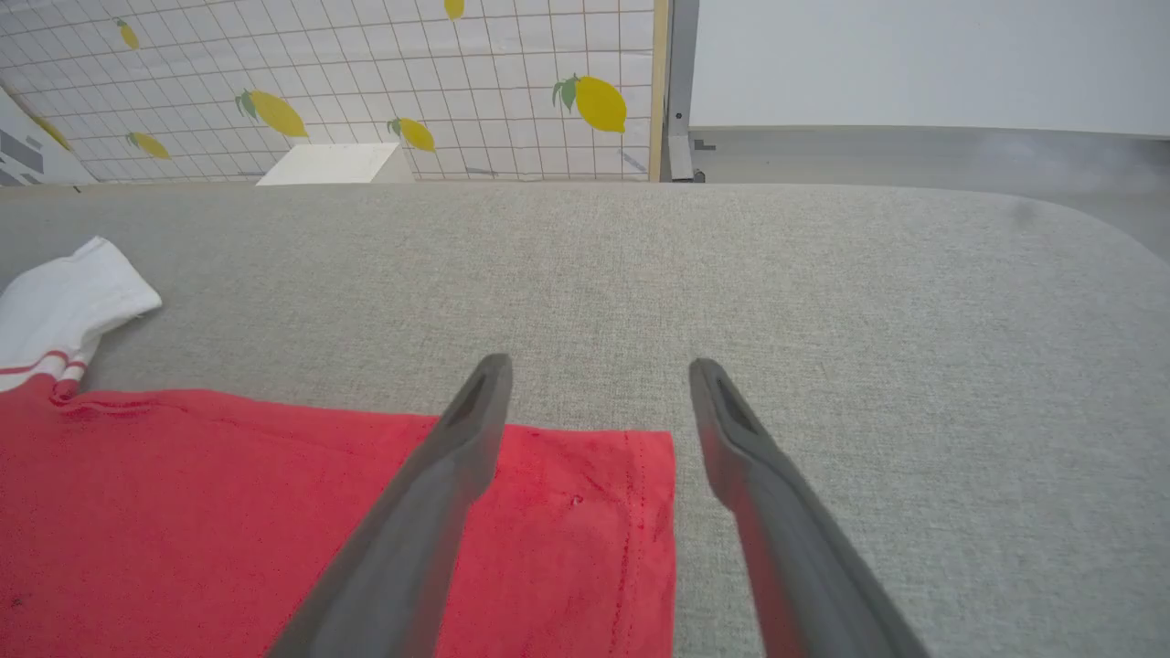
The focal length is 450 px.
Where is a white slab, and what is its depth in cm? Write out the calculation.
Location: (318, 163)
Opposite edges: (275, 165), (405, 162)
Span in pixels = √((405 − 275)² + (165 − 162)²) = 130 px
True span ≈ 24.3 cm
Depth = focal length × true span / span in pixels = 450 × 24.3 / 130 = 84.1 cm
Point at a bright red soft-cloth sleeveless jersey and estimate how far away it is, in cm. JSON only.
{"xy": [188, 496], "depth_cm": 16.5}
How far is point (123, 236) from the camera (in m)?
0.299
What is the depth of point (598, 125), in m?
0.740
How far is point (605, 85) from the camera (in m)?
0.688
